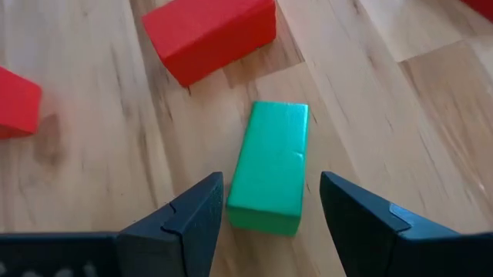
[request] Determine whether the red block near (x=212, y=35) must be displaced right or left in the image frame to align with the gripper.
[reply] right
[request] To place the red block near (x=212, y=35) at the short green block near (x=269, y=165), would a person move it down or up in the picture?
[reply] down
